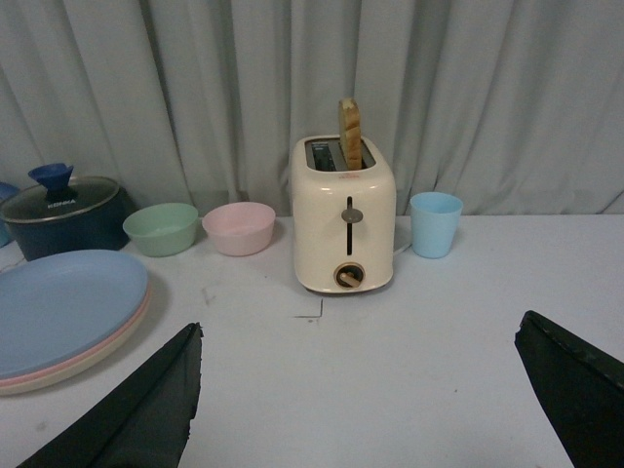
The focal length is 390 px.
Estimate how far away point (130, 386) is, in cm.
7.5
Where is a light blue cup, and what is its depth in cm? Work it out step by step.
Pixel: (427, 224)
Opposite edges: (436, 192), (436, 257)
Size in the image = 257 - 192 = 65 px
Actual size ~ 10.3 cm
Depth = focal length * actual size / size in the image = 390 * 10.3 / 65 = 61.8 cm
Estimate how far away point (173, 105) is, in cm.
60.6
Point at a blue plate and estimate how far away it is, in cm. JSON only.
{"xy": [65, 301], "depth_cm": 51.3}
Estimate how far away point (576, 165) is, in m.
0.634
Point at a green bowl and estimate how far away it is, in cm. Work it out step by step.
Pixel: (159, 224)
Opposite edges: (124, 229), (196, 229)
Size in the image = 196 - 124 = 72 px
Actual size ~ 11.5 cm
Depth = focal length * actual size / size in the image = 390 * 11.5 / 72 = 62.3 cm
